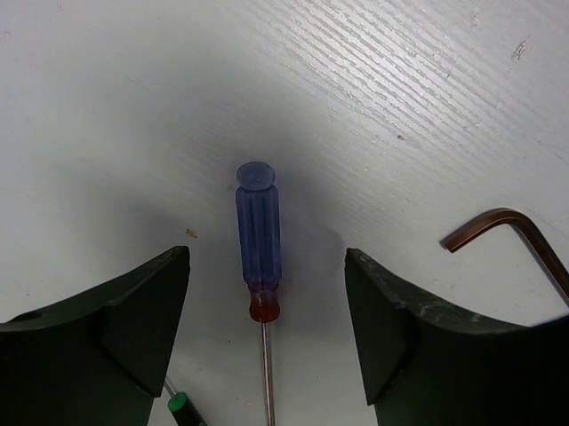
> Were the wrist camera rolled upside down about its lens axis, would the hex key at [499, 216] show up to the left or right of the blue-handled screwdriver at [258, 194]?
left
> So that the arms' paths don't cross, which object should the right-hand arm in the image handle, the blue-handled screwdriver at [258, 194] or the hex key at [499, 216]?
the hex key
